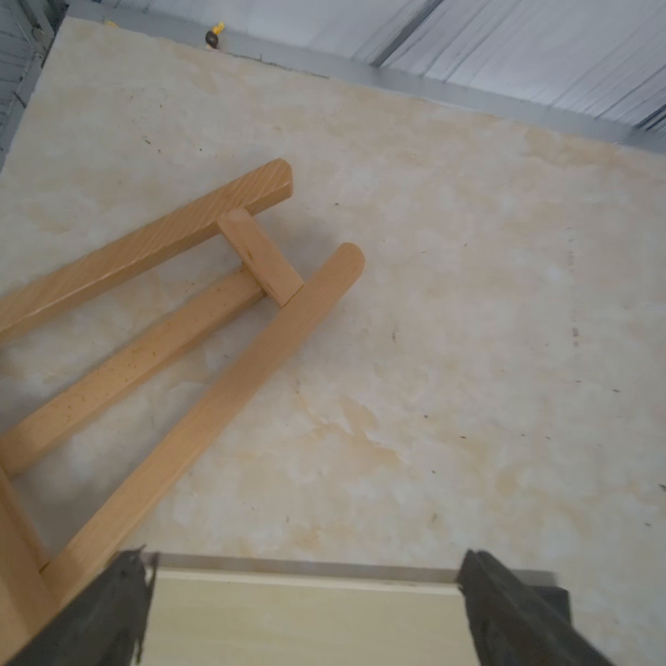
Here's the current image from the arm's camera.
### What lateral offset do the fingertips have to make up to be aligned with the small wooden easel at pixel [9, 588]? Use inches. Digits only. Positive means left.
5

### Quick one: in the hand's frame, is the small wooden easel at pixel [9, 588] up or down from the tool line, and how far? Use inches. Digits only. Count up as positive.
-3

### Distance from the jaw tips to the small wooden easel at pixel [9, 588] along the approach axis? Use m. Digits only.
0.04

